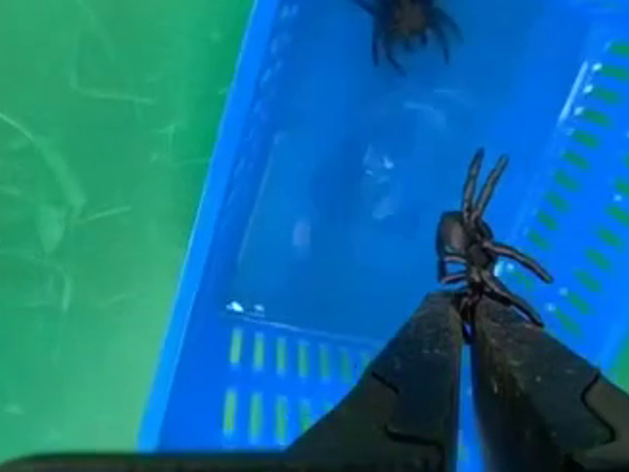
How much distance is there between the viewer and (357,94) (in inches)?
6.96

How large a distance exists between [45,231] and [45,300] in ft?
0.074

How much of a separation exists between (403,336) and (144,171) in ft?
0.395

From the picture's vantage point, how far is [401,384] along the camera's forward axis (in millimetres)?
72

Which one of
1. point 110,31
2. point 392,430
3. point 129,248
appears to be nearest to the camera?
point 392,430

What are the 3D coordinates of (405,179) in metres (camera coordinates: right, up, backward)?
(0.028, 0.017, -0.189)

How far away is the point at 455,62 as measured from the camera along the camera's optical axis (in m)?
0.175

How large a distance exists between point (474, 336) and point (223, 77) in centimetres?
11.4

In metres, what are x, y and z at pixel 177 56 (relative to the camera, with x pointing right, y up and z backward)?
(-0.036, 0.048, -0.172)

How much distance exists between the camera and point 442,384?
0.071m

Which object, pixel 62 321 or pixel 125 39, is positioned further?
pixel 62 321

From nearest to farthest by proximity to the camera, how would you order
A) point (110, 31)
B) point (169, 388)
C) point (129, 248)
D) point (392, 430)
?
point (392, 430), point (169, 388), point (110, 31), point (129, 248)

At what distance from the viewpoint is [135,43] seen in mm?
170

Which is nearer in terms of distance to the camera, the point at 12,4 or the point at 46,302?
the point at 12,4

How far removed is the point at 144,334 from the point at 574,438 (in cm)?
16.9

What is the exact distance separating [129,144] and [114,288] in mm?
46

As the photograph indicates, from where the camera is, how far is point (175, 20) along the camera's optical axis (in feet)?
0.553

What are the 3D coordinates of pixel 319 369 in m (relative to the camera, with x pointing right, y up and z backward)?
(0.002, -0.042, -0.200)

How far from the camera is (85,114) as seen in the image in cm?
17.7

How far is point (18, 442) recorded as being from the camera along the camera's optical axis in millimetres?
220

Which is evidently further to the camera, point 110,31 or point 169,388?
point 110,31

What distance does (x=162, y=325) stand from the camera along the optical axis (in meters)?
0.207

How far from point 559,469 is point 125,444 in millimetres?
192
